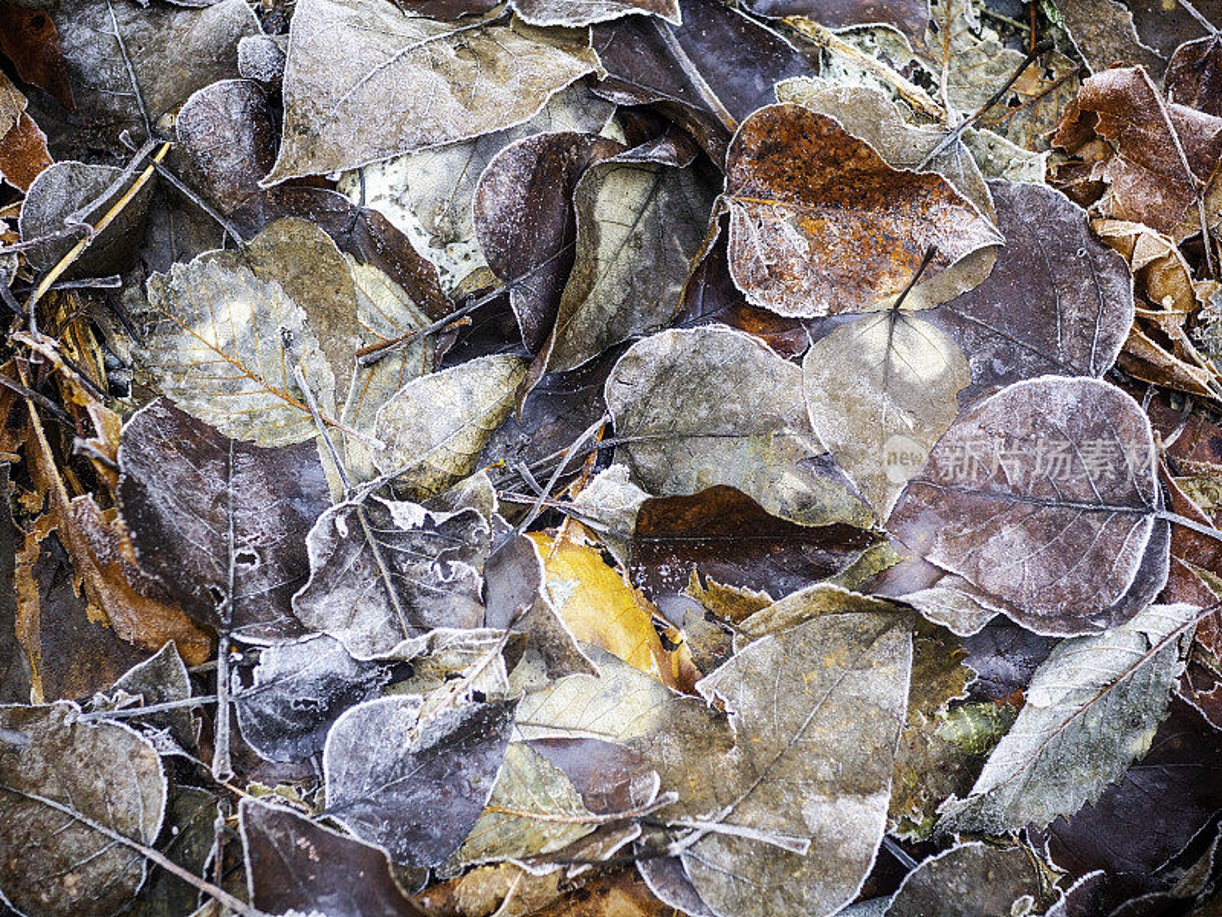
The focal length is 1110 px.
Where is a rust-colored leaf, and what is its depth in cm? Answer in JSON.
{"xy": [833, 217], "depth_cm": 24.3}
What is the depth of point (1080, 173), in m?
0.270
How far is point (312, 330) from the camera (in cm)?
24.4
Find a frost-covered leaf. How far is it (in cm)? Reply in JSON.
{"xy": [1044, 505], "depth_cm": 23.6}
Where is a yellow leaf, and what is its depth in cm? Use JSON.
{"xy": [610, 610], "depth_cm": 23.8}
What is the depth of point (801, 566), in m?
0.236
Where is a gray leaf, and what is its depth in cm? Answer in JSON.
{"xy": [724, 425], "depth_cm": 24.2}
